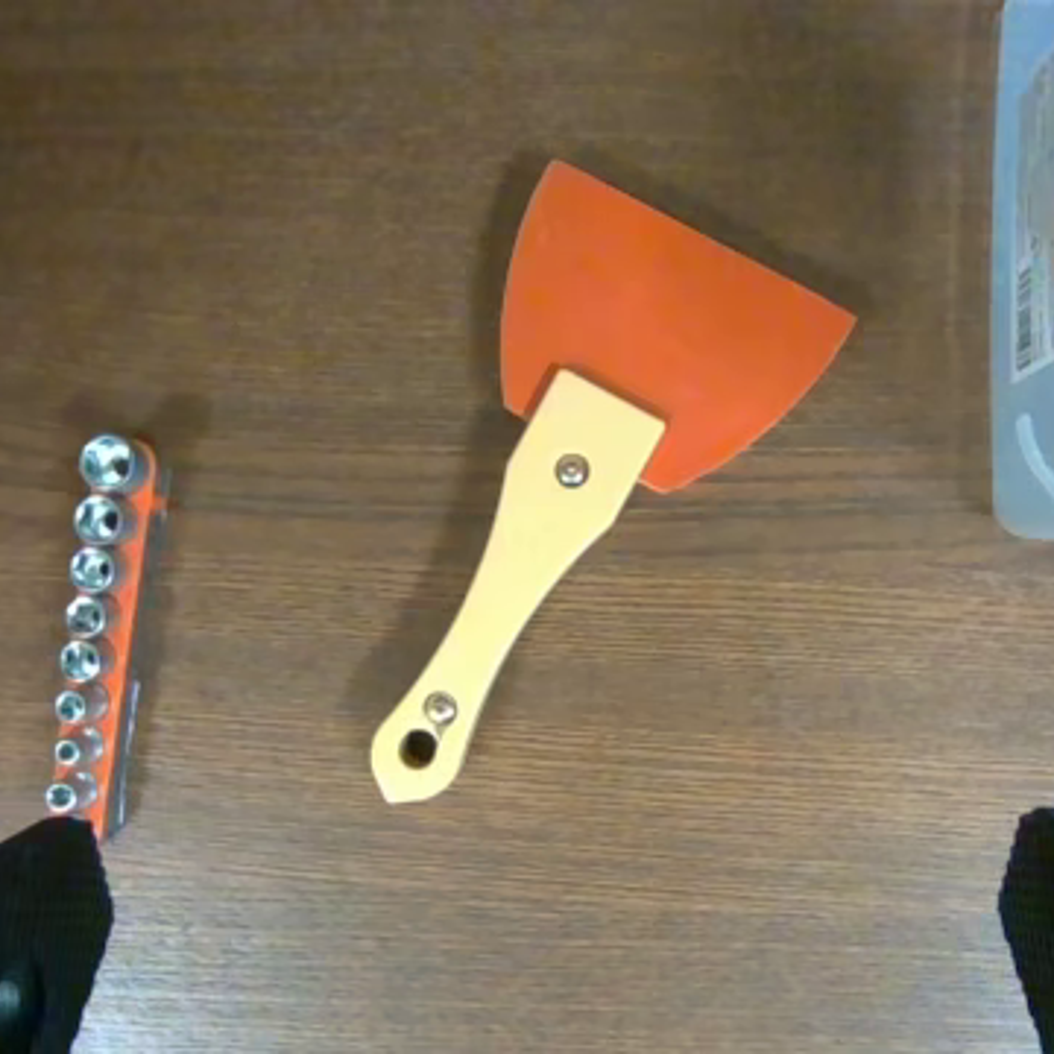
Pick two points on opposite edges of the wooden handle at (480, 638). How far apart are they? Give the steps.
Real span ≈ 12.7 cm
Opposite edges: (392, 800), (612, 396)
Span in the image = sqrt((612 - 392)^2 + (800 - 396)^2) = 460 px
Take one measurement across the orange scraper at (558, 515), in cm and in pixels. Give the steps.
Real span ≈ 17.8 cm
Opposite edges: (409, 802), (704, 239)
Span in the image = sqrt((704 - 409)^2 + (802 - 239)^2) = 636 px
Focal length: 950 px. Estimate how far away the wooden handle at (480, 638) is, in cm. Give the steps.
Depth = focal length * real span / span in the image = 950 * 12.7 / 460 = 26.2 cm
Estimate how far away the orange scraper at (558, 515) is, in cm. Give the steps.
Depth = focal length * real span / span in the image = 950 * 17.8 / 636 = 26.6 cm
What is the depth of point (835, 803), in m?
0.271
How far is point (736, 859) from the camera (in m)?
0.272
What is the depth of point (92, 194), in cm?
29.3
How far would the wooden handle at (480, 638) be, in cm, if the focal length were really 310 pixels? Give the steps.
Depth = focal length * real span / span in the image = 310 * 12.7 / 460 = 8.6 cm
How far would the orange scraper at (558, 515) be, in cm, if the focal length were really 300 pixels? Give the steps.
Depth = focal length * real span / span in the image = 300 * 17.8 / 636 = 8.4 cm
